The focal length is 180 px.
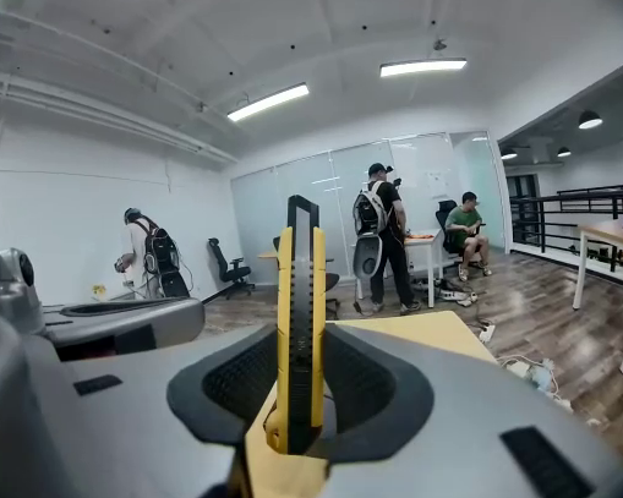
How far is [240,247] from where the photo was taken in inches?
153.88

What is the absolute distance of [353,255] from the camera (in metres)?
3.365

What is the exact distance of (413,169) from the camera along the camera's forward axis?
2.930 m

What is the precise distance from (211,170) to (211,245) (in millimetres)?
1604

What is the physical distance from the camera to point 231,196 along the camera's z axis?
3785mm

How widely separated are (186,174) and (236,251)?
188.8 centimetres

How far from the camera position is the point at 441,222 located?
272.1cm

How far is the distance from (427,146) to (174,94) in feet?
14.226

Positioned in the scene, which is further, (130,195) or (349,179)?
(349,179)

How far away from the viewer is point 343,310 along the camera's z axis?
231.4 cm

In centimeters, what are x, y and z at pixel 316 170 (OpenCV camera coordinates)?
(10.3, -147.3, 330.4)

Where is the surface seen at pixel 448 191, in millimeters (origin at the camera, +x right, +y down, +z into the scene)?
(2488, -998, 2849)

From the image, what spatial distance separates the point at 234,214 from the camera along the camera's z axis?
12.579ft

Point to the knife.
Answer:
(300,304)

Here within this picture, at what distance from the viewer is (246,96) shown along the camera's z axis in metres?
2.617

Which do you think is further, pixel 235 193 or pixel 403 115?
pixel 235 193

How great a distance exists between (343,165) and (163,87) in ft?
10.573
